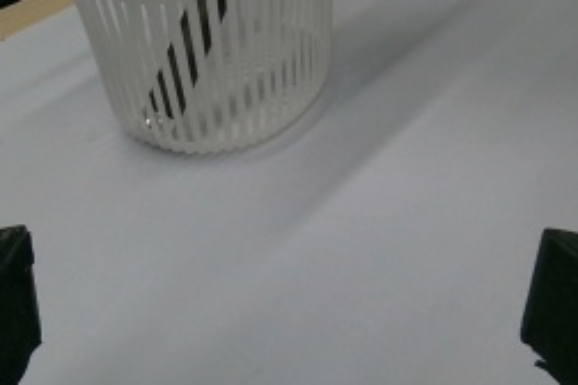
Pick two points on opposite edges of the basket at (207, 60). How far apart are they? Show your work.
Real size ~ 11.6 cm
Edge pixels: (97, 61), (329, 61)
Size in pixels = 329 - 97 = 232 px
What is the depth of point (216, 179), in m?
0.235
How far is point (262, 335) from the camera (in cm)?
17.8
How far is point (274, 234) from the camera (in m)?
0.210
